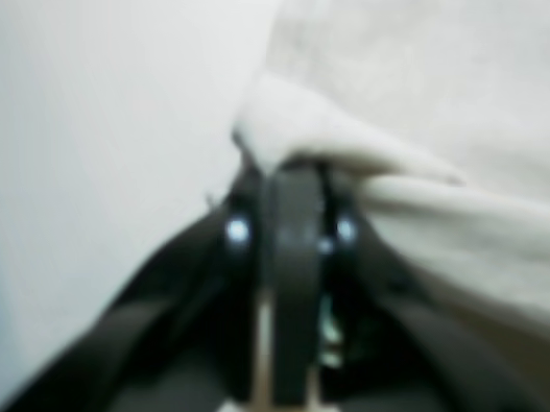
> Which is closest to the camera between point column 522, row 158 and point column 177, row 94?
point column 522, row 158
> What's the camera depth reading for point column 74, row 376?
67 mm
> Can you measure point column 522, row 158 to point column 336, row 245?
109 mm
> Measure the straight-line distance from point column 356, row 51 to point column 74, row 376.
162 mm
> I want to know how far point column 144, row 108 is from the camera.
228 mm
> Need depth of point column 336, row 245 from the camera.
98 mm
